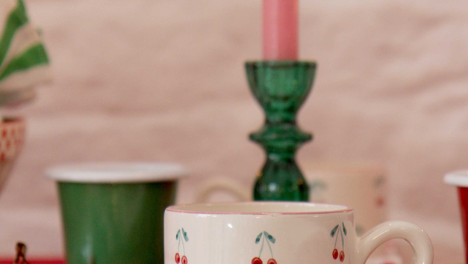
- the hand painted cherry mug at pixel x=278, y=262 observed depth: 566 mm
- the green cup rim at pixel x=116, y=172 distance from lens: 764 mm
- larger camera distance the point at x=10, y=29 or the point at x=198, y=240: the point at x=10, y=29
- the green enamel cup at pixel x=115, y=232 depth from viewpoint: 728 mm
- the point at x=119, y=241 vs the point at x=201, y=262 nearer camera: the point at x=201, y=262
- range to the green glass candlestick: 753 mm
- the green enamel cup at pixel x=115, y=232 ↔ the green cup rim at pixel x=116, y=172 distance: 52 mm
